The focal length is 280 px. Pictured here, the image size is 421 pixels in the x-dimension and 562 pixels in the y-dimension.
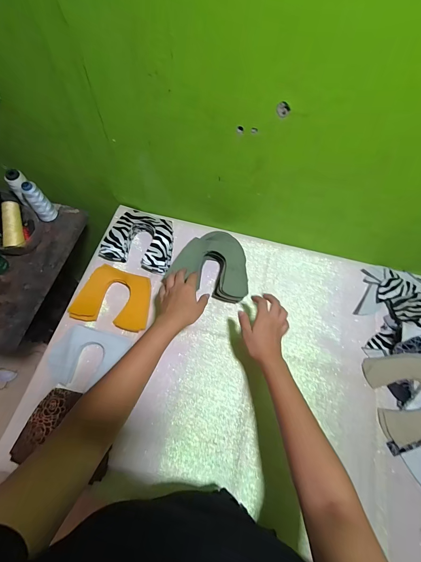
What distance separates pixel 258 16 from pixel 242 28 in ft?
0.075

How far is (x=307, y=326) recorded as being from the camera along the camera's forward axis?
0.638 m

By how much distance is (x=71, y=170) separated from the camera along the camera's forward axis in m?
0.730

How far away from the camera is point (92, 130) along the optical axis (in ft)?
1.886

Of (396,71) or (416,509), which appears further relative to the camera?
(416,509)

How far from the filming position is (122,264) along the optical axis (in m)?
0.686

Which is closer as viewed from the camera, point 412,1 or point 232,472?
point 412,1

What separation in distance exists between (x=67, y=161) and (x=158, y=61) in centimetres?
40.3

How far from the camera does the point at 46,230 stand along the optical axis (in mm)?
721

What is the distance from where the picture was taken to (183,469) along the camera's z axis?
1.707 ft

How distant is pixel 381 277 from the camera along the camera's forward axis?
2.227 feet

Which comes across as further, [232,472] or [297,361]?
[297,361]

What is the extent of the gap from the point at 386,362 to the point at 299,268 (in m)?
0.272

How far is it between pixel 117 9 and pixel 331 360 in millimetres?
698

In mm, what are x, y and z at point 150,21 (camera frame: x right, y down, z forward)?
(-80, -349, 376)

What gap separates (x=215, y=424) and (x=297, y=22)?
64.1 centimetres

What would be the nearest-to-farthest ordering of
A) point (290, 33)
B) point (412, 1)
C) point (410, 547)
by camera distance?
point (412, 1)
point (290, 33)
point (410, 547)

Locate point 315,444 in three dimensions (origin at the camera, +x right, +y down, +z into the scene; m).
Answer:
(0.140, 0.217, 0.375)

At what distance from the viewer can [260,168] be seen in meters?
0.542

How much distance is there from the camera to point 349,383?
0.585 meters

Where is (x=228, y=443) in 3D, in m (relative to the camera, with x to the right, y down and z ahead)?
(0.035, 0.310, 0.541)

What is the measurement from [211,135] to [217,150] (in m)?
0.033

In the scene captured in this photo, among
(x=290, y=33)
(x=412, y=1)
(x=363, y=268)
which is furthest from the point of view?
(x=363, y=268)
